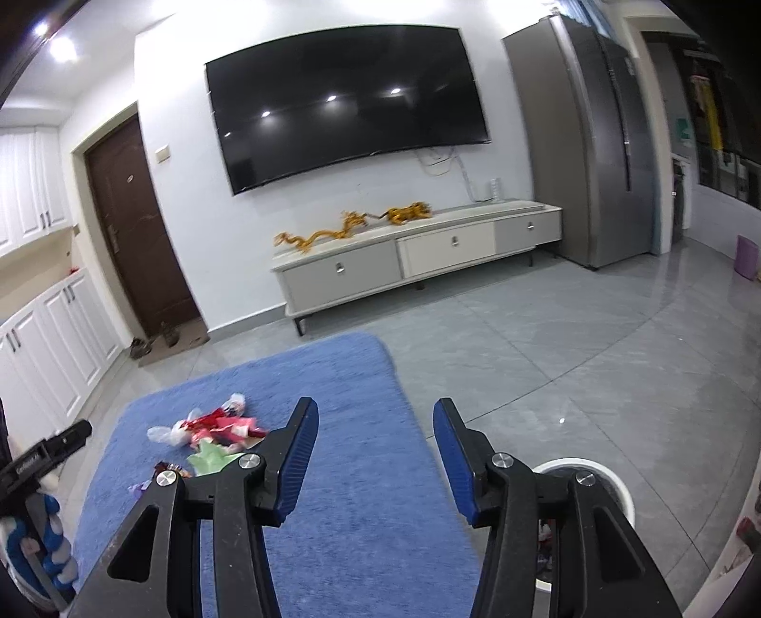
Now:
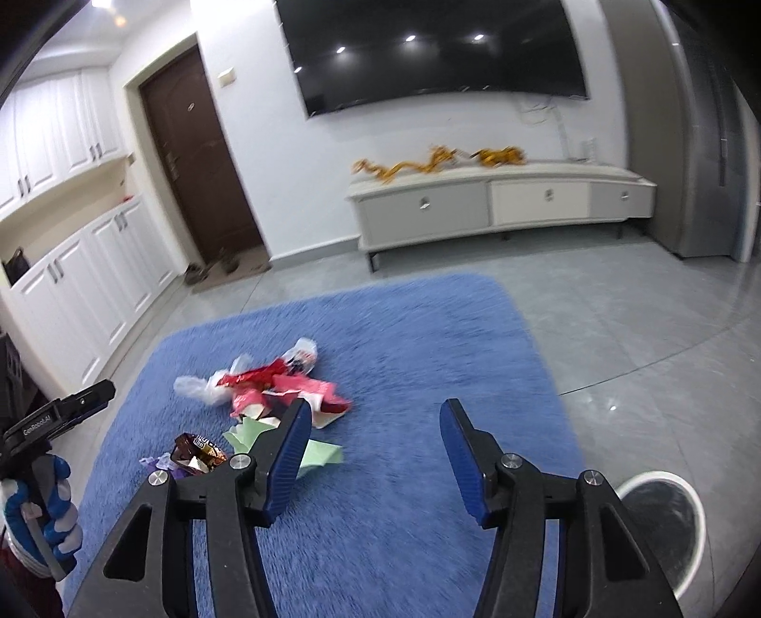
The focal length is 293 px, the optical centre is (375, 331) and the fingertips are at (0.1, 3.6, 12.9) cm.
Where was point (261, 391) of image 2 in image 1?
[210, 429]
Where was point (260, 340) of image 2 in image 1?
[206, 399]
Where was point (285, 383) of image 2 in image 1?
[224, 423]
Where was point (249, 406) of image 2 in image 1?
[203, 439]
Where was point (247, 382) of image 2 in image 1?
[199, 424]
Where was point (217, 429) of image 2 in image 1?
[183, 462]
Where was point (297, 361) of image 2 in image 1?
[232, 408]
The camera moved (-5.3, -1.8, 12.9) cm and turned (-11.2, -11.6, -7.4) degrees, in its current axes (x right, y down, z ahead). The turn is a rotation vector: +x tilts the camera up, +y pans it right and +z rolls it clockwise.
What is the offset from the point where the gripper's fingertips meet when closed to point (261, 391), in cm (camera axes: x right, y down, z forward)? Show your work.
Match in image 1: (210, 429)
Lens distortion: too large to triangulate
Depth ≈ 24.6 cm
Right of the camera ≈ -10.2 cm
Down from the camera ≈ 5.4 cm
From the fingertips = (right, down, depth) - fingertips = (-10.2, 5.4, 24.6) - (0.1, 3.6, 12.9) = (-10.3, 1.8, 11.7) cm
Between the fingers? no
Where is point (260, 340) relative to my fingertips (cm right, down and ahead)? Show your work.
Match in image 1: (206, 399)
Lens distortion: too large to triangulate
Depth ≈ 35.3 cm
Right of the camera ≈ -14.6 cm
Down from the camera ≈ 1.1 cm
From the fingertips = (right, down, depth) - fingertips = (-14.6, 1.1, 35.3) - (0.1, 3.6, 12.9) = (-14.7, -2.5, 22.4) cm
Between the fingers? no
